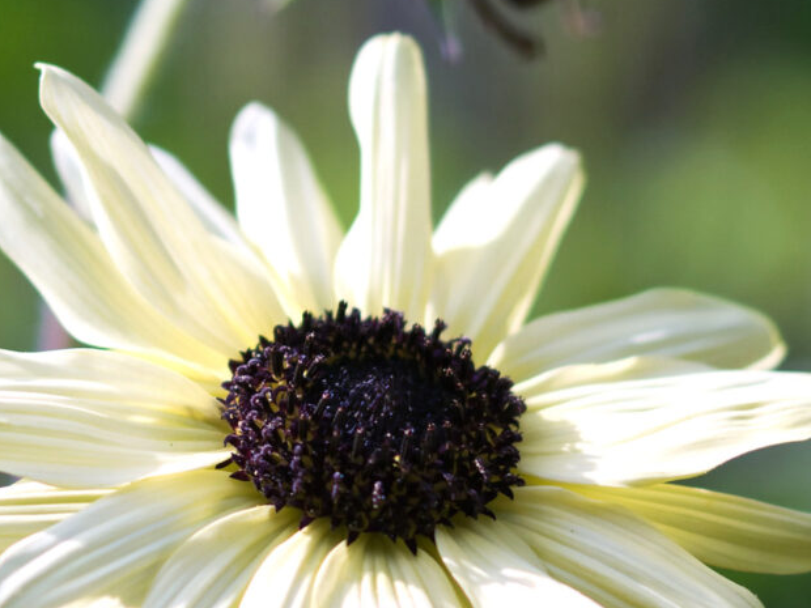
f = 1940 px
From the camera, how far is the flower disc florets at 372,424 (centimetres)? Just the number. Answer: 21.0
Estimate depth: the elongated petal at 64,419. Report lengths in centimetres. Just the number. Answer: 19.6
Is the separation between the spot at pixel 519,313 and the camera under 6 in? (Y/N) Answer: N
